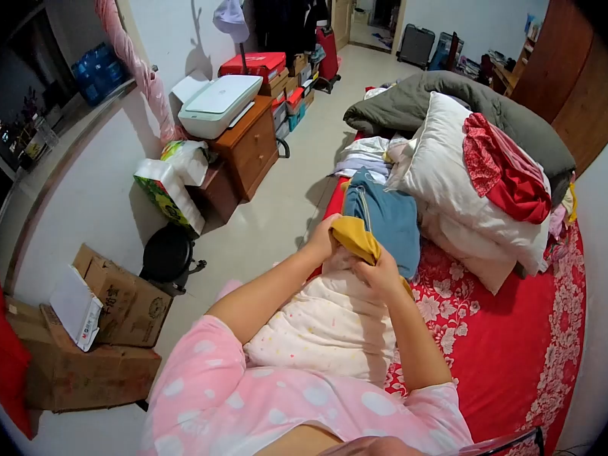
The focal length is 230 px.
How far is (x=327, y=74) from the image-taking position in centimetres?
186.2

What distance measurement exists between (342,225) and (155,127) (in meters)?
1.024

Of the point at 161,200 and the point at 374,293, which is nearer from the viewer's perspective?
the point at 374,293

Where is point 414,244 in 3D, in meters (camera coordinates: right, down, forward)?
(0.300, 0.042, 0.586)

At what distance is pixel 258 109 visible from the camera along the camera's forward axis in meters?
1.129

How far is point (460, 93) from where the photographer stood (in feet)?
2.386

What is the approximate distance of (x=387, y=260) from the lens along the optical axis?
16.19 inches

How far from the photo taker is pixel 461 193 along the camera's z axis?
1.772ft

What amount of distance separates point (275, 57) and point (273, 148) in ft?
1.981

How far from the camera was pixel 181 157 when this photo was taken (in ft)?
2.949

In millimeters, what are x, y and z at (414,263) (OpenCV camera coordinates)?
(309, 97, 598)

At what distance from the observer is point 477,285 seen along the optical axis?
69.2 centimetres

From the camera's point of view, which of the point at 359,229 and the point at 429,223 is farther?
the point at 429,223

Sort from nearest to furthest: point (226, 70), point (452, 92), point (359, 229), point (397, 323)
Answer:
point (397, 323) < point (359, 229) < point (452, 92) < point (226, 70)

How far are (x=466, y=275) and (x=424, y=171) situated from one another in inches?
18.14

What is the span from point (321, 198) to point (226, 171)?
59.1 cm

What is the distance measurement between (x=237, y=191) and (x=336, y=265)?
0.981 m

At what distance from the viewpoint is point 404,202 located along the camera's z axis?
568 millimetres

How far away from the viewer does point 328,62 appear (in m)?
1.797

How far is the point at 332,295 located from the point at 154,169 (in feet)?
3.028

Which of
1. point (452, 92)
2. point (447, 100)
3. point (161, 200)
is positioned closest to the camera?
point (447, 100)

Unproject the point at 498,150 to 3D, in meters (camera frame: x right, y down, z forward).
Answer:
(0.596, -0.243, 0.498)

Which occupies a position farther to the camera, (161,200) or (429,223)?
(161,200)
